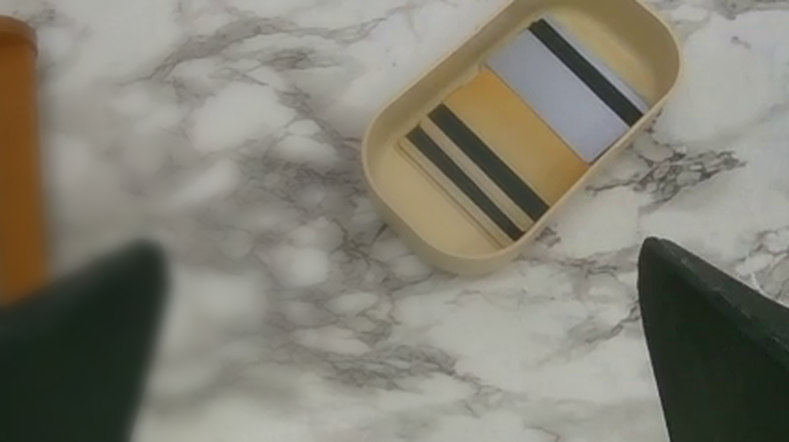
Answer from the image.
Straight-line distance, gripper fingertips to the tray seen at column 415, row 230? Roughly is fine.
Around 25 cm, I'd say.
